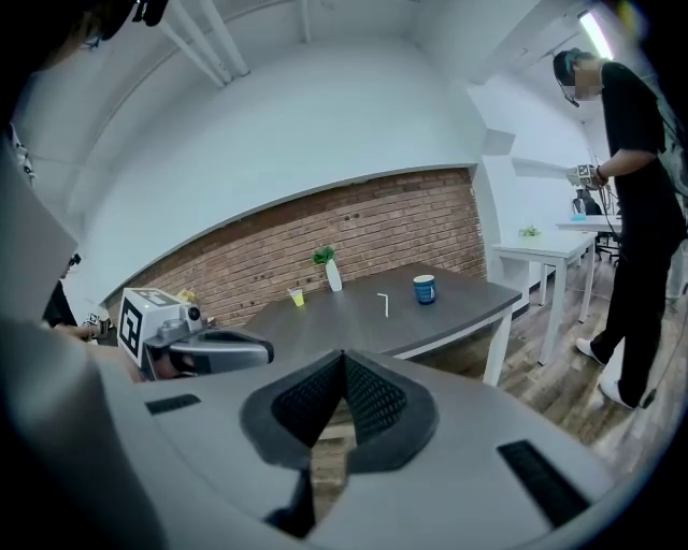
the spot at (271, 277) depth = 117.6 centimetres
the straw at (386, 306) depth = 63.2 centimetres
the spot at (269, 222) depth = 111.5 centimetres
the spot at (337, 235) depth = 114.7 centimetres
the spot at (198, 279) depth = 115.8 centimetres
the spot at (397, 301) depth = 65.2 centimetres
